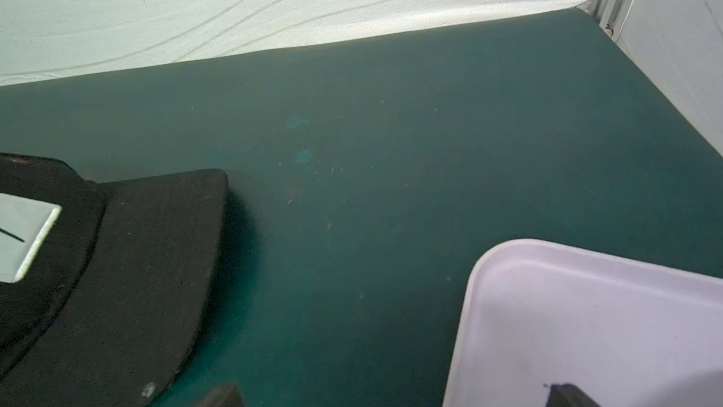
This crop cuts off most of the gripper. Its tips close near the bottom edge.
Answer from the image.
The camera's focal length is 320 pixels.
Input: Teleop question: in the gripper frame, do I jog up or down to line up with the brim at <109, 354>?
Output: down
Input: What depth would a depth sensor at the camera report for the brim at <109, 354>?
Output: 168 mm
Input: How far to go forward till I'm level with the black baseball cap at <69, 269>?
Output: 84 mm
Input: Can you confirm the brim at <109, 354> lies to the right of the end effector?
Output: no
